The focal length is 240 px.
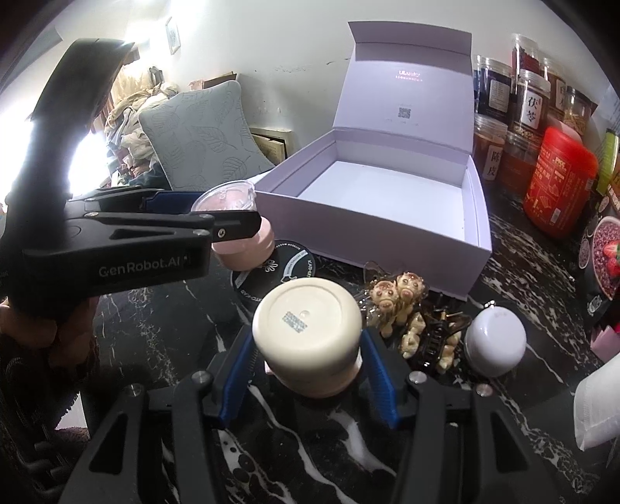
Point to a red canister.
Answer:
(558, 182)

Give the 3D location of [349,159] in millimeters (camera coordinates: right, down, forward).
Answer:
(70, -183, 367)

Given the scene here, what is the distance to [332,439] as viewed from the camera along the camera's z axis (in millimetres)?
123

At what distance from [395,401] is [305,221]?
16.9cm

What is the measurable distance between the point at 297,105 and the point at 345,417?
0.925 m

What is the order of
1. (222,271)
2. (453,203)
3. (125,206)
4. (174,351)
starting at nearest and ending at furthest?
(125,206), (174,351), (222,271), (453,203)

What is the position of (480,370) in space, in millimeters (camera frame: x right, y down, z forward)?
(120, 71, 123)

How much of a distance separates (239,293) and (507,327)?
0.198 meters

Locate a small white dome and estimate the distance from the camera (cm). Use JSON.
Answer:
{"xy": [494, 341], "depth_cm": 11.6}

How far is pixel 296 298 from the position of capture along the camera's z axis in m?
0.117

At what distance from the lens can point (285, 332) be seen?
10.5 centimetres

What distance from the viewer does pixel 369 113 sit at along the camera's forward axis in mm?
312

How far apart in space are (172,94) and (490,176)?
96.93 inches

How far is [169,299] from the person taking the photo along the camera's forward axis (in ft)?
0.700

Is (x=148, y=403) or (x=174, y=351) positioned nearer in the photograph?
(x=148, y=403)

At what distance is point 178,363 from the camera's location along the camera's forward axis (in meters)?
0.167

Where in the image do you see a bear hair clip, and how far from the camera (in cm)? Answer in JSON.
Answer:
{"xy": [408, 288], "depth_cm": 14.6}

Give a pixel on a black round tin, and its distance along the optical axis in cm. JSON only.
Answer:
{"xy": [271, 271], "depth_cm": 18.1}

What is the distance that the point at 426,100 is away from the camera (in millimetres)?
269

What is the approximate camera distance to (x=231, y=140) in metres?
0.810

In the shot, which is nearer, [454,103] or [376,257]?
[376,257]

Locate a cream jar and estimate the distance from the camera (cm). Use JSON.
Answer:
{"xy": [305, 333], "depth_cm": 10.3}
